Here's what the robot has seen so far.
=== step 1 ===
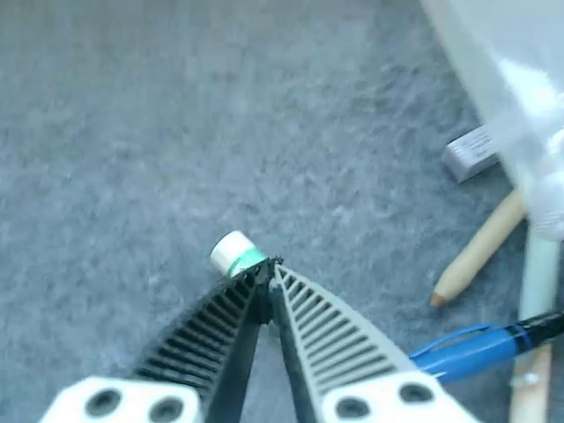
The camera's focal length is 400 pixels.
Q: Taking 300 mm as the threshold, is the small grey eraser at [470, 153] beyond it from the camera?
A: No
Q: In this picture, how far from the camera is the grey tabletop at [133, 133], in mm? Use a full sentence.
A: The photo places the grey tabletop at [133, 133] at a depth of 231 mm.
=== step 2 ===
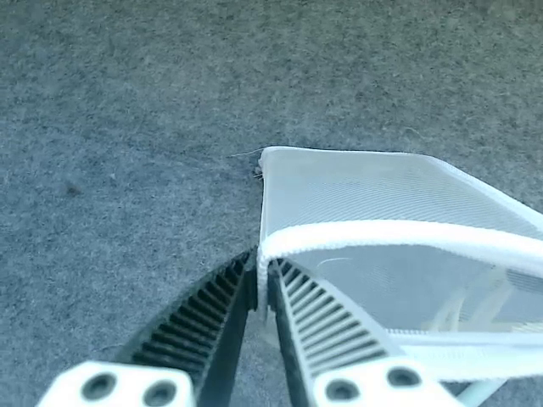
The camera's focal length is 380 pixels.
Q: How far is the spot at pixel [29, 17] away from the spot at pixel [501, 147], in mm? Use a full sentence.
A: The distance of the spot at pixel [29, 17] from the spot at pixel [501, 147] is about 413 mm.
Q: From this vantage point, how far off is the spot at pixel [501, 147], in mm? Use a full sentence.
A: Along the camera's viewing axis, the spot at pixel [501, 147] is 309 mm out.
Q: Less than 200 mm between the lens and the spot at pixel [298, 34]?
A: No
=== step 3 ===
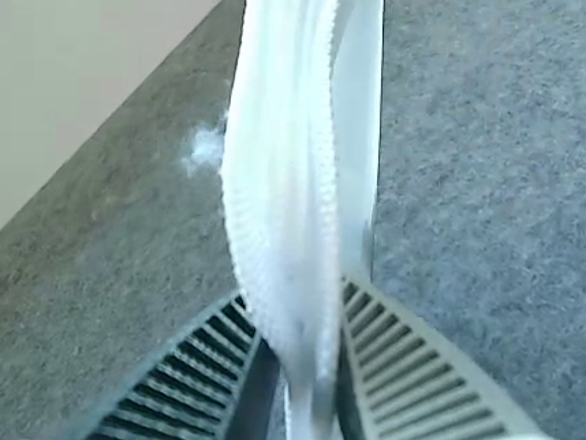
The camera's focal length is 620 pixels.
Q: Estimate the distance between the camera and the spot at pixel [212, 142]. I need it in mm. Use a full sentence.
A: The spot at pixel [212, 142] lies at roughly 454 mm from the camera.
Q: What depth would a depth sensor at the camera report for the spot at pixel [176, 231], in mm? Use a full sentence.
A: As far as I can tell, the spot at pixel [176, 231] is 415 mm from the camera.
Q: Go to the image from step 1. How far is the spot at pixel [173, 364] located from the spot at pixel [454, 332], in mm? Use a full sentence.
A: The Euclidean distance from the spot at pixel [173, 364] to the spot at pixel [454, 332] measures 135 mm.
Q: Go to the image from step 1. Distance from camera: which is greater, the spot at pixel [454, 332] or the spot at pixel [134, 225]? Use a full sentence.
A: Of the spot at pixel [454, 332] and the spot at pixel [134, 225], the more remote from the camera is the spot at pixel [134, 225].
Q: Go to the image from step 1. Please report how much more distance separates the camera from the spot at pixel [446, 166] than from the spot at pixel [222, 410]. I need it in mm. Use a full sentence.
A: The extra depth of the spot at pixel [446, 166] over the spot at pixel [222, 410] is 119 mm.
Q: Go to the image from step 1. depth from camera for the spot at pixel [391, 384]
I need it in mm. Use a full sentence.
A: The z-distance from the camera to the spot at pixel [391, 384] is 76 mm.
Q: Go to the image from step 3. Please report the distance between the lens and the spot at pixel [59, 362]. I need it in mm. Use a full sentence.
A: Seen from the camera, the spot at pixel [59, 362] lies at a depth of 396 mm.
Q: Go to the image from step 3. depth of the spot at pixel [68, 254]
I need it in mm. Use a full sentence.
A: Along the camera's viewing axis, the spot at pixel [68, 254] is 454 mm out.
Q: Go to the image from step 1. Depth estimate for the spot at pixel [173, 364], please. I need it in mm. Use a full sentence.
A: The distance from the camera to the spot at pixel [173, 364] is 86 mm.
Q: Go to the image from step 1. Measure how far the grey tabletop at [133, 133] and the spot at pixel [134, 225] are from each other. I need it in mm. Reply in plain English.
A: Straight-line distance, the grey tabletop at [133, 133] to the spot at pixel [134, 225]: 56 mm.
